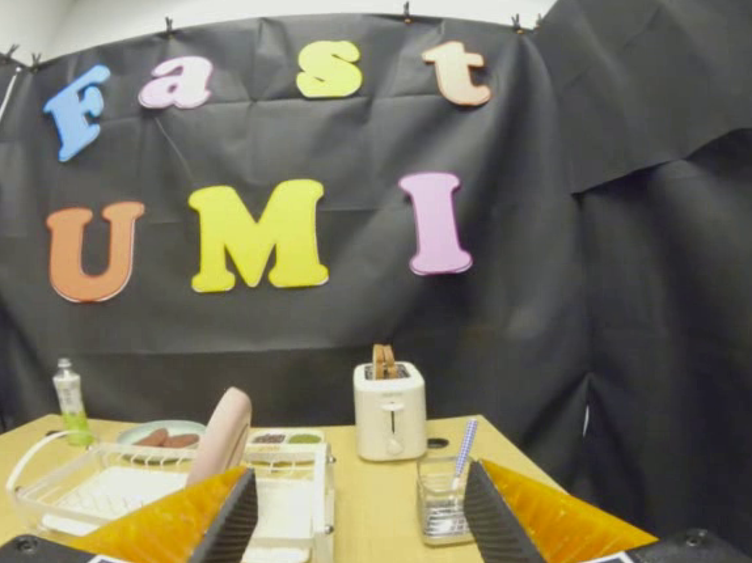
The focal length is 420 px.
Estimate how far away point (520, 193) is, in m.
1.069
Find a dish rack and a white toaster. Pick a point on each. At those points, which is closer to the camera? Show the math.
Dish rack: at (121, 477), depth ≈ 55.9 cm
White toaster: at (388, 396), depth ≈ 70.3 cm
Depths: 55.9 < 70.3
Closer: dish rack
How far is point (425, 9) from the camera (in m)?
1.097
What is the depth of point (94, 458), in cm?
54.7
